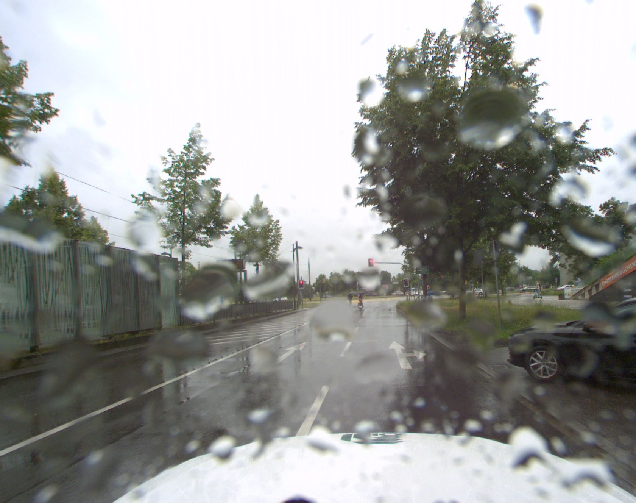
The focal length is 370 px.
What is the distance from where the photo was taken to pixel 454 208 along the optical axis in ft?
44.3

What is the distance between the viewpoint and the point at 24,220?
4076cm

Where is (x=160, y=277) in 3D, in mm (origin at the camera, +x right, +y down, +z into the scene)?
(-5471, 991, 13849)

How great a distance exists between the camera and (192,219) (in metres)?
16.3

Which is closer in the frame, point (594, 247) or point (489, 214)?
point (489, 214)

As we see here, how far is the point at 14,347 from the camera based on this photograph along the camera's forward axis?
8377 millimetres

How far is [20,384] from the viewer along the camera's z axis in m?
7.45

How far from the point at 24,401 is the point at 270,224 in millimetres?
18669

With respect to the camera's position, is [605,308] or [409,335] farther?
[409,335]

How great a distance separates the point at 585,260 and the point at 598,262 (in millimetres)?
3099

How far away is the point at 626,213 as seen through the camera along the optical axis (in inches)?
2365

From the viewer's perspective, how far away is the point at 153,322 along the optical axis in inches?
521

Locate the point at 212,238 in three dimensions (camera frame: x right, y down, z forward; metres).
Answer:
(-4.72, -0.51, 17.92)

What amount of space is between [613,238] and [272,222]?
65424mm

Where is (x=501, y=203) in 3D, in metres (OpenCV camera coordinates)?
(6.27, -1.61, 12.04)

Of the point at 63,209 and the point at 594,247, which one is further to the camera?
the point at 594,247

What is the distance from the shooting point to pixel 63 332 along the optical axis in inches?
388

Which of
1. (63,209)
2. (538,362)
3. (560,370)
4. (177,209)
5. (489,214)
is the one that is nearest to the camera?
(560,370)

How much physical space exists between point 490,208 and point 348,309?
27.8 metres

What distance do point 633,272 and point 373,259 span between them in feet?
83.2

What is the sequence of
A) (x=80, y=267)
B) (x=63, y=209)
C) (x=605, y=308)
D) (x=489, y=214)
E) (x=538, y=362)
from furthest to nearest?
(x=63, y=209) > (x=489, y=214) > (x=80, y=267) > (x=538, y=362) > (x=605, y=308)

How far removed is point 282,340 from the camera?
40080 mm

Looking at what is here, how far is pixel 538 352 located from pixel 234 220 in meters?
13.6
